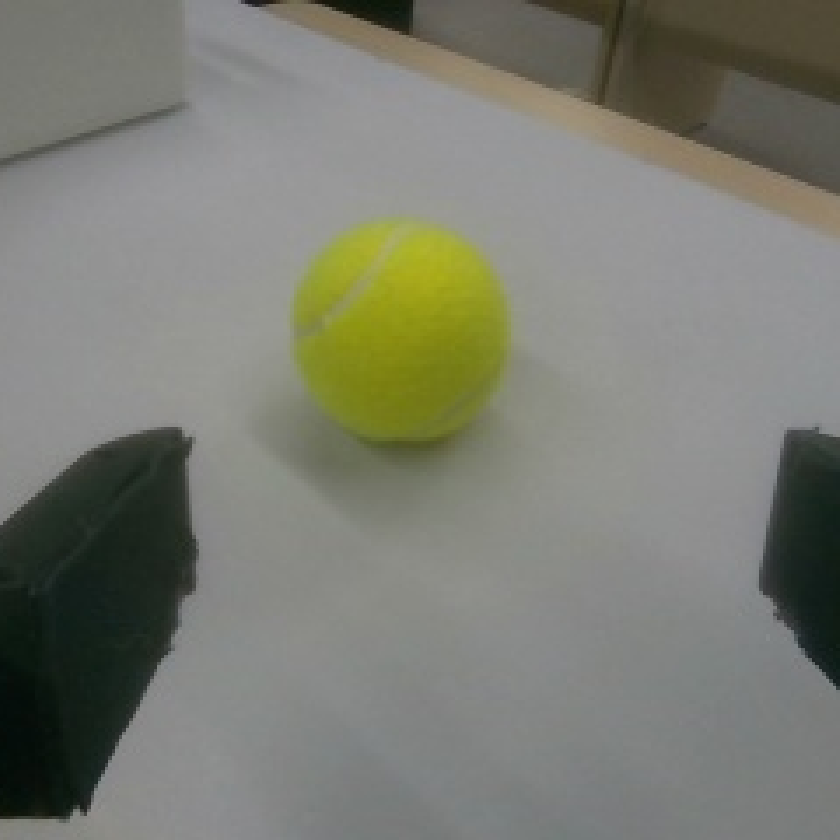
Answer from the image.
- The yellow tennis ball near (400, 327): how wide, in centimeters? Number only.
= 6.1
